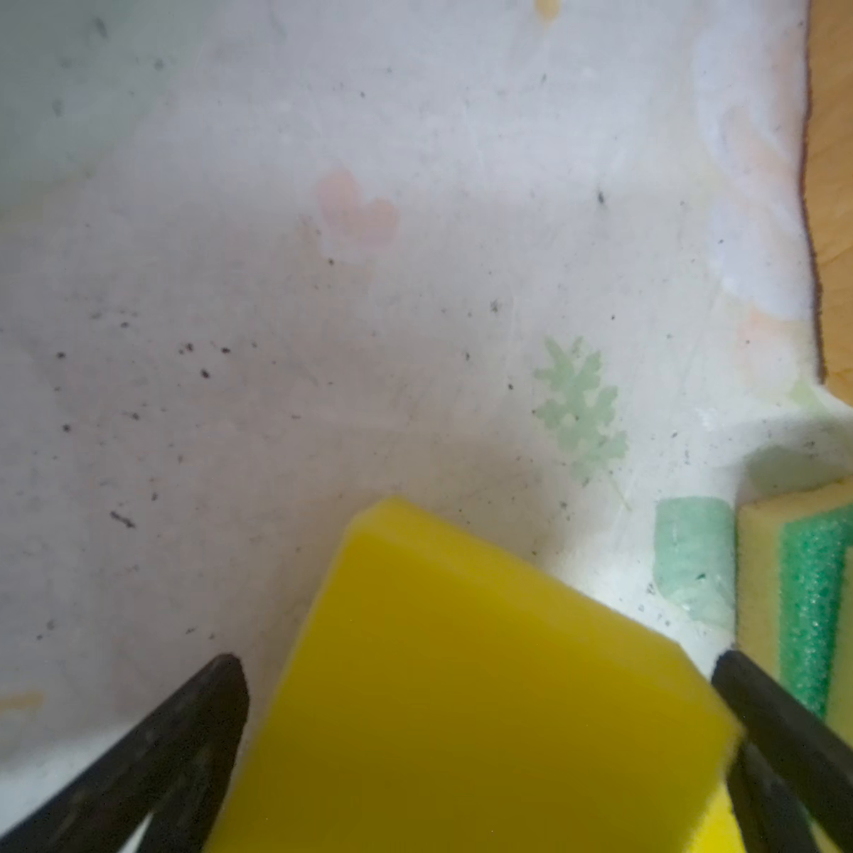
Question: To tow the green-topped sponge at (794, 531) further from the centre of the photo, which side of it should the rope be tied to, left or right?
Answer: right

Question: To grab the green-topped sponge at (794, 531), should the operator jog the gripper to the left or right, as seen in the camera image?
Answer: right

